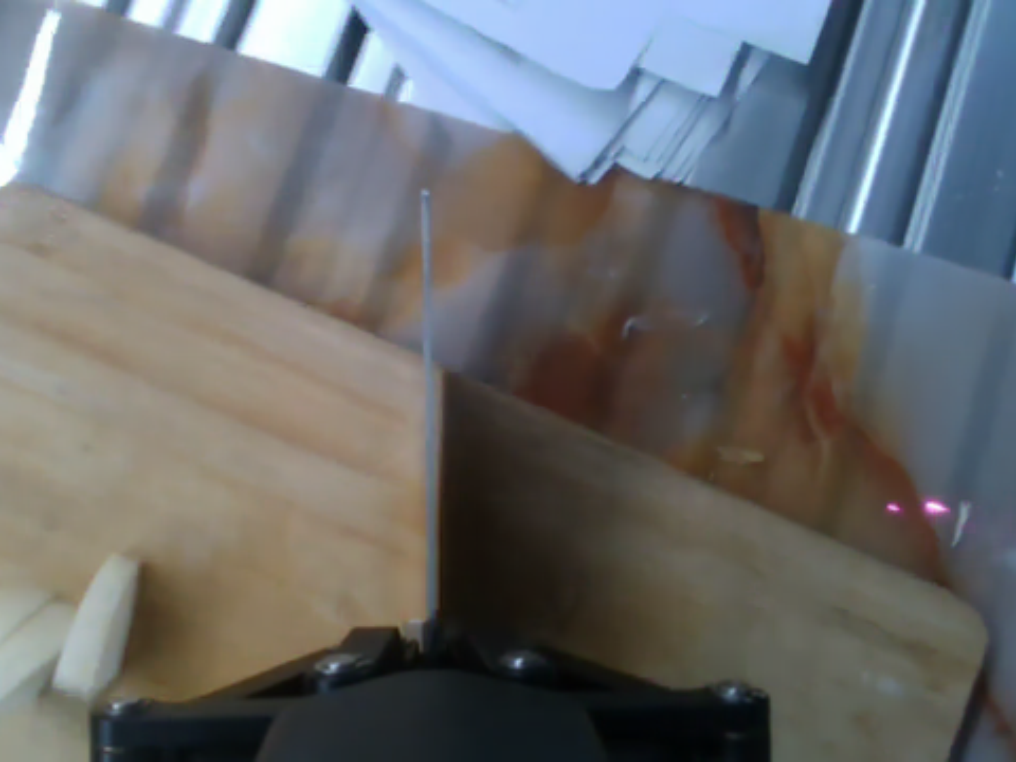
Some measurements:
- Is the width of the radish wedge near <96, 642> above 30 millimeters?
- no
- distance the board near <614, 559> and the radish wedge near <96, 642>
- 148 millimeters
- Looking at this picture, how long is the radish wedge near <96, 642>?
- 39 millimeters
